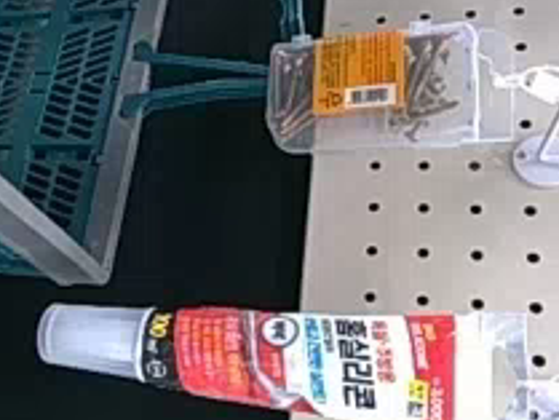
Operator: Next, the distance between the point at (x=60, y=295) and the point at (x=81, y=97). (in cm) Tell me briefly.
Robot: Roughly 15.8 centimeters.
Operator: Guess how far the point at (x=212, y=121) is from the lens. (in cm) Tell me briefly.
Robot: The point at (x=212, y=121) sits about 47.7 centimeters away.
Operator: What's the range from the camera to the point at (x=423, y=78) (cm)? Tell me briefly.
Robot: 29.9 centimeters from the camera.
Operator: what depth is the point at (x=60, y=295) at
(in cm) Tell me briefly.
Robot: It's roughly 44.4 centimeters from the lens.
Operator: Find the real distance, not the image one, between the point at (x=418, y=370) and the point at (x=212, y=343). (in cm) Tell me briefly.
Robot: Best guess: 8.4 centimeters.
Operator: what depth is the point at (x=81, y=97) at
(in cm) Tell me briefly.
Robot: Roughly 41.5 centimeters.
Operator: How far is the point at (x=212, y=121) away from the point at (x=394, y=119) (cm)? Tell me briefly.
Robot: Approximately 21.3 centimeters.
